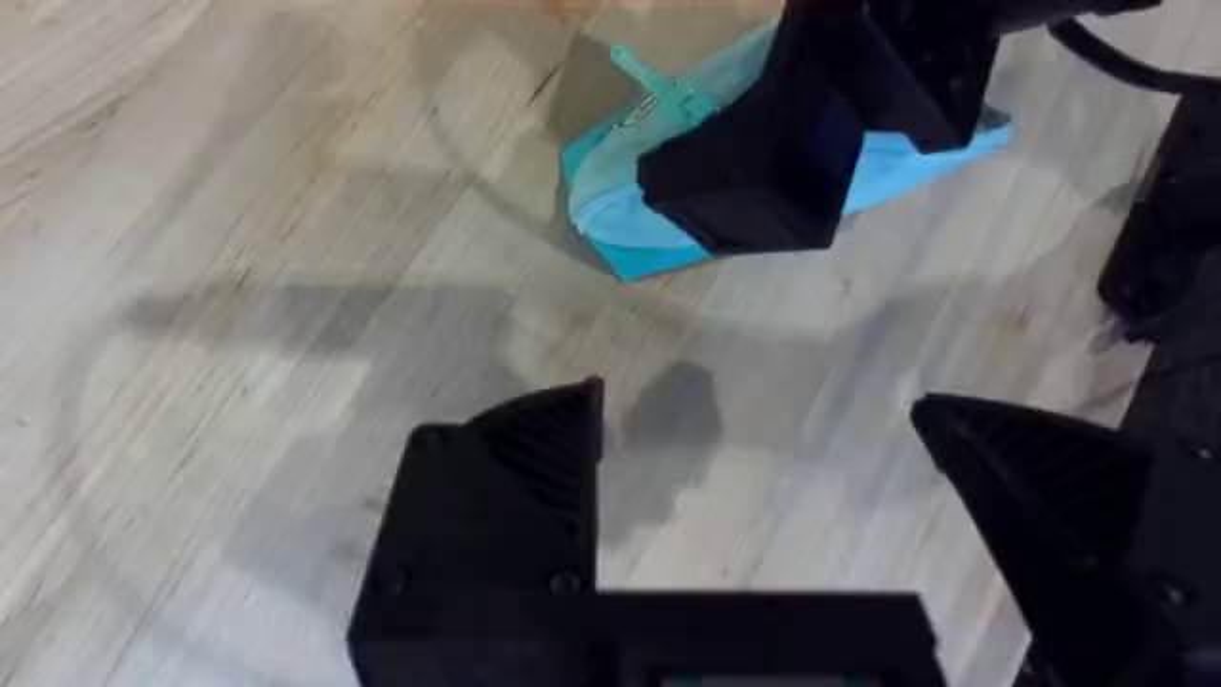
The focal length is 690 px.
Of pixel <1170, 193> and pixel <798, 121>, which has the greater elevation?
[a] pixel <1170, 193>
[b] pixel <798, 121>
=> [b] pixel <798, 121>
